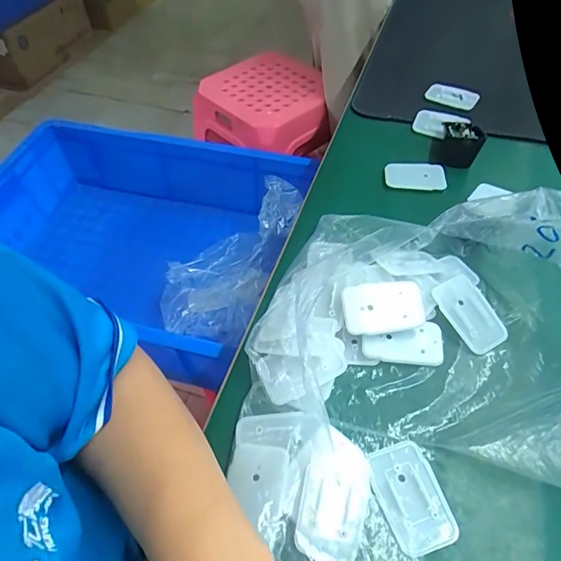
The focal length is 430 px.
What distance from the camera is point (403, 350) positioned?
0.37 metres

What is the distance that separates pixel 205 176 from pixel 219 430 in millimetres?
580

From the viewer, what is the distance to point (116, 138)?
2.566 ft

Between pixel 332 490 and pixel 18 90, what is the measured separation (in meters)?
2.41

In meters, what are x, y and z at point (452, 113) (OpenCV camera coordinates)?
(0.234, -0.227, 0.584)

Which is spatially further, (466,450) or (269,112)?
(269,112)

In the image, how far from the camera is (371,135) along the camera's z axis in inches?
22.23

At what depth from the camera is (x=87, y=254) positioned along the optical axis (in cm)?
83.5

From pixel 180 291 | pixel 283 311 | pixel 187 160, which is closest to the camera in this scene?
pixel 283 311

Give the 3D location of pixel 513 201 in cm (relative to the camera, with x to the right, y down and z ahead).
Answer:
(19.8, -6.7, 36.6)

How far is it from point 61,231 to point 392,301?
0.70 meters

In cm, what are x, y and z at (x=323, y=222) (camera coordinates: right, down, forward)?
(4.4, -5.9, 43.5)

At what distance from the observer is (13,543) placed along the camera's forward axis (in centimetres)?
16.9

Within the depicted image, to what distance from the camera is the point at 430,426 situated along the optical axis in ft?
1.10

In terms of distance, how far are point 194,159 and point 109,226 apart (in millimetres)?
235

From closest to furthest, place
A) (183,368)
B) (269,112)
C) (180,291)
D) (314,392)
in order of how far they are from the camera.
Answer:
(314,392)
(183,368)
(180,291)
(269,112)

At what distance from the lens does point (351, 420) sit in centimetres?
34.1

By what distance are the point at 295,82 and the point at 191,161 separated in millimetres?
446

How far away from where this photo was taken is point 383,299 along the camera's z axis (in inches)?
14.77

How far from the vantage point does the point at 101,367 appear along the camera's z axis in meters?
0.26

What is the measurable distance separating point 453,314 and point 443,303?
1.3 cm

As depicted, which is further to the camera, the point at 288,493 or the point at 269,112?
the point at 269,112

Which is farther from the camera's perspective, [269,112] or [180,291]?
[269,112]
